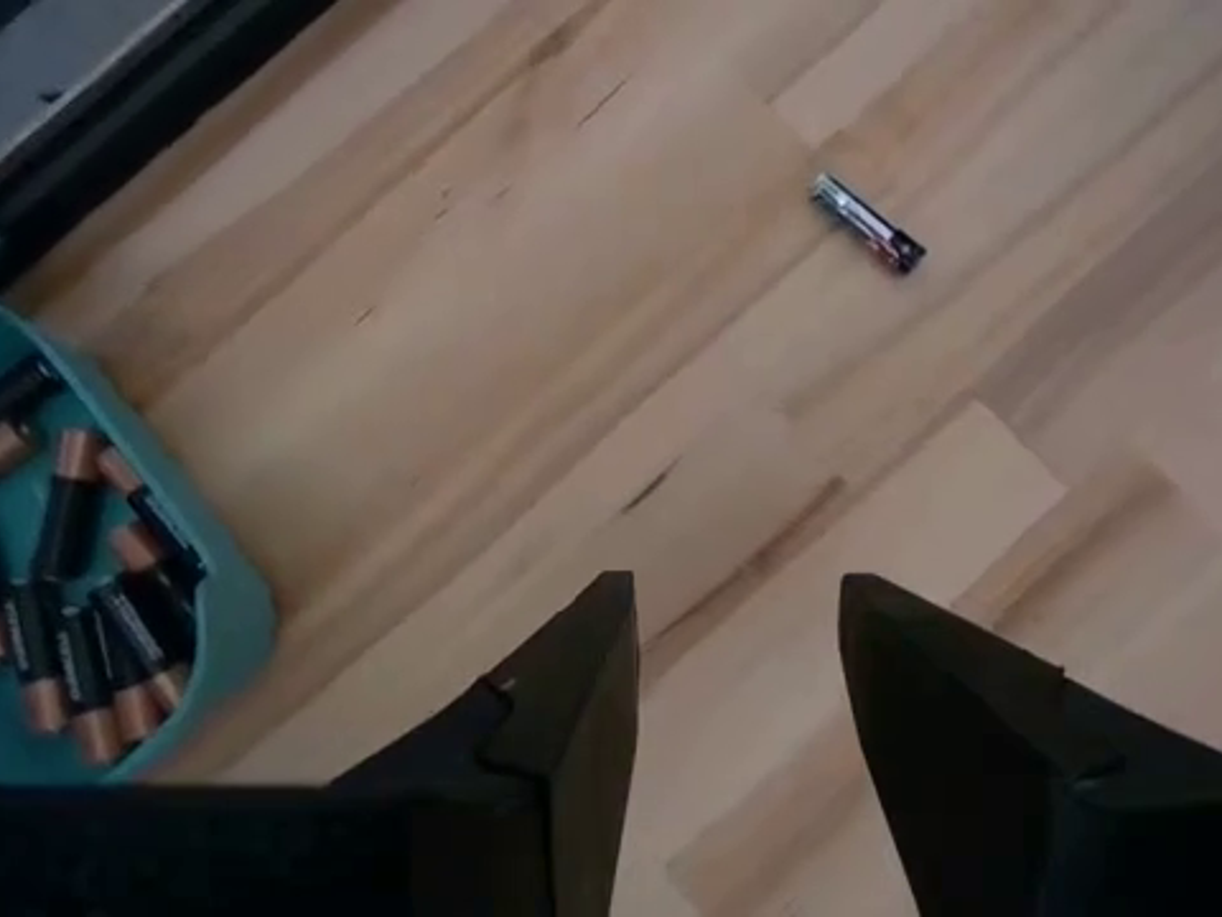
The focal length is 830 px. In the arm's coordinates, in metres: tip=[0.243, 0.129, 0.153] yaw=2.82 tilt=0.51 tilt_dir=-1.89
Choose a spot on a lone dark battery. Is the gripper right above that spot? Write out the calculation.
Lone dark battery: at (866, 227)
Spot straight below the gripper: (697, 603)
Error right in the image ≈ 0.055 m
Error up in the image ≈ 0.120 m
Image right, in the arm's axes = (cos(yaw), sin(yaw)) = (cos(2.82), sin(2.82)) = (-0.949, 0.316)
Image up, in the arm's axes = (-sin(yaw), cos(yaw)) = (-0.316, -0.949)
Move = error right × image right + error up × image up = 0.055 × (-0.949, 0.316) + 0.120 × (-0.316, -0.949) = (-0.090, -0.097) m
Goal = tip + move = (0.243, 0.129) + (-0.090, -0.097) = (0.153, 0.032) m
Length of the move = √((-0.090)² + (-0.097)²) = 0.132 m
Lined up (within 0.02 m)? 0.132 ≥ 0.02, so no
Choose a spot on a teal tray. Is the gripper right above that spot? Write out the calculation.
Teal tray: at (19, 551)
Spot straight below the gripper: (697, 603)
Error right in the image ≈ -0.222 m
Error up in the image ≈ 0.016 m
Image right, in the arm's axes = (cos(yaw), sin(yaw)) = (cos(2.82), sin(2.82)) = (-0.949, 0.316)
Image up, in the arm's axes = (-sin(yaw), cos(yaw)) = (-0.316, -0.949)
Move = error right × image right + error up × image up = -0.222 × (-0.949, 0.316) + 0.016 × (-0.316, -0.949) = (0.206, -0.085) m
Goal = tip + move = (0.243, 0.129) + (0.206, -0.085) = (0.449, 0.044) m
Length of the move = √(0.206² + (-0.085)²) = 0.223 m
Lined up (within 0.02 m)? 0.223 ≥ 0.02, so no
